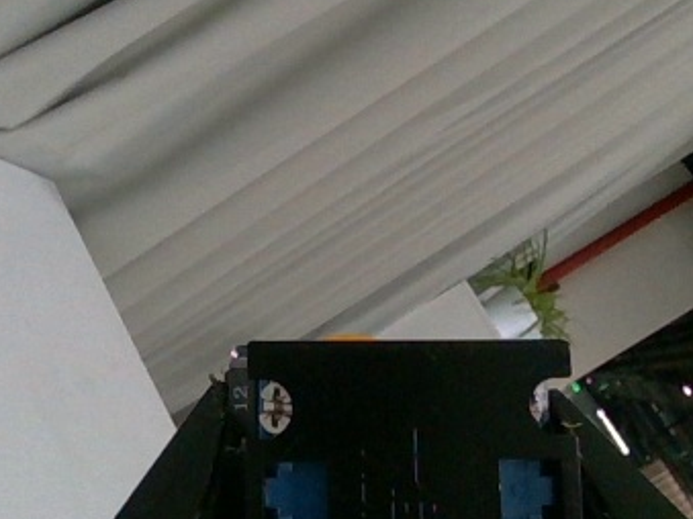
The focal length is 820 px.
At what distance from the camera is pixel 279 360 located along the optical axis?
0.082 m

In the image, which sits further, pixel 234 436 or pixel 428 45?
pixel 428 45

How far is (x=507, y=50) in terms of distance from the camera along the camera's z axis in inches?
44.73

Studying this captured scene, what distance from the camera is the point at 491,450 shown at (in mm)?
81

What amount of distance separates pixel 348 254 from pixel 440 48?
64.6cm

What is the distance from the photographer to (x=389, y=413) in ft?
0.265

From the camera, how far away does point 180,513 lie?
0.074m

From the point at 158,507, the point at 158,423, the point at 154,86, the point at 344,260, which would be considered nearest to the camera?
the point at 158,507

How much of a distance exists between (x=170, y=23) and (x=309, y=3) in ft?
0.457

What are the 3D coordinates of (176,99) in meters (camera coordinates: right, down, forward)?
(-0.188, -0.178, 0.888)

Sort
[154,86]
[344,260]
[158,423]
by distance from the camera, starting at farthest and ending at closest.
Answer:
[344,260] > [158,423] > [154,86]

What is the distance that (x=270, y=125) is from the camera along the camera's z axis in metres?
1.003

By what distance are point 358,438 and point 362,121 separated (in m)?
1.059

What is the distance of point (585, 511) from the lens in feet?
0.268

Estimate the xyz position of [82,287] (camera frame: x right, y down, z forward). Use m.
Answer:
(-0.306, 0.032, 0.935)

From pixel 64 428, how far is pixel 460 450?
2.325ft

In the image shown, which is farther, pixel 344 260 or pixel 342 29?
pixel 344 260

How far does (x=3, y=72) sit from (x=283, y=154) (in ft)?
1.269

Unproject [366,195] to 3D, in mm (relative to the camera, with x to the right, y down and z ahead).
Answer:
(33, -106, 1337)

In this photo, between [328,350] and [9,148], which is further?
[9,148]

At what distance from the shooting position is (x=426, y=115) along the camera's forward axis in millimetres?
1197

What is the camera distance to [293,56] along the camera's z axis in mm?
948

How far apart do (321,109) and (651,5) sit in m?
0.656
